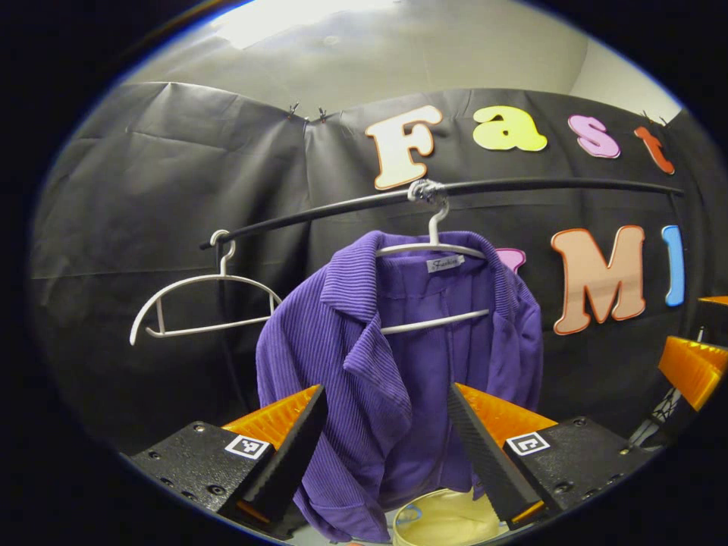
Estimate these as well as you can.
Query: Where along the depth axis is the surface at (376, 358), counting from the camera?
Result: About 7 inches
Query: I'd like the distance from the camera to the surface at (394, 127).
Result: About 26 inches
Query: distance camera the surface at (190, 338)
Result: About 16 inches
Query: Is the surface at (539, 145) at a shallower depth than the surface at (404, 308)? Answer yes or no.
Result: No
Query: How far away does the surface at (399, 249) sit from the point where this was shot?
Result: About 10 inches
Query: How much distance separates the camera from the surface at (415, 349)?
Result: About 10 inches
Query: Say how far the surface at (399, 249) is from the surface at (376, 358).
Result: About 5 inches
